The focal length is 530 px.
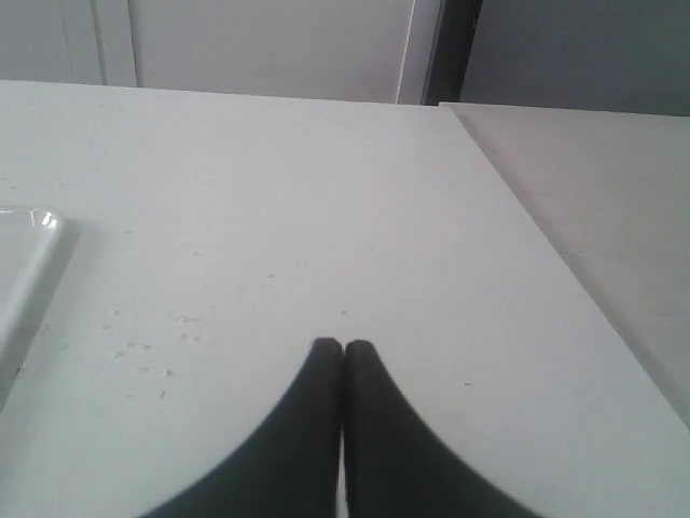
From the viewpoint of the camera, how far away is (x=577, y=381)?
1.068ft

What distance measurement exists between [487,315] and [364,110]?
38.2cm

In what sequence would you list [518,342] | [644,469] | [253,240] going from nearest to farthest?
[644,469], [518,342], [253,240]

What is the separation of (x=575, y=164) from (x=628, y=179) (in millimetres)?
56

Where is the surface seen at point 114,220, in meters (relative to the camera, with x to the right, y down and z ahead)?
(-0.183, -0.012, 0.430)

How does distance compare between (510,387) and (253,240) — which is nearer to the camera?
(510,387)

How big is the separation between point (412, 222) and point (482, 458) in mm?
233

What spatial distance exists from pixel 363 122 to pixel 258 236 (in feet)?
0.921

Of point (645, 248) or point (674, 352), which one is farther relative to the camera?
point (645, 248)

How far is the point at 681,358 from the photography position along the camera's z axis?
14.16 inches

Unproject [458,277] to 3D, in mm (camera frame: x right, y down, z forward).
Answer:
(88, 32, 405)

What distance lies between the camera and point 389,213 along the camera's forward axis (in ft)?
1.588

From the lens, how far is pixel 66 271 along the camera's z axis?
37.2 cm

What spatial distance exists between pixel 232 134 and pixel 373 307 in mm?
304

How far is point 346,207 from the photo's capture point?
0.483m

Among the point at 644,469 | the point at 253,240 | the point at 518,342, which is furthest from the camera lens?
the point at 253,240

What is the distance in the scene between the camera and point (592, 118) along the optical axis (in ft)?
2.415

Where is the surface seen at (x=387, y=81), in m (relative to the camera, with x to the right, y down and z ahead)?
(0.071, -0.246, 0.850)

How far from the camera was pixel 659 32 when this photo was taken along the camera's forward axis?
0.790 m

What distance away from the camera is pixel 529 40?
81.5 cm

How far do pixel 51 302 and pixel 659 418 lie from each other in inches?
14.79

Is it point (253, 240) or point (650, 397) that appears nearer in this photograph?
point (650, 397)

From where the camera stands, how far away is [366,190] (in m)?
0.515
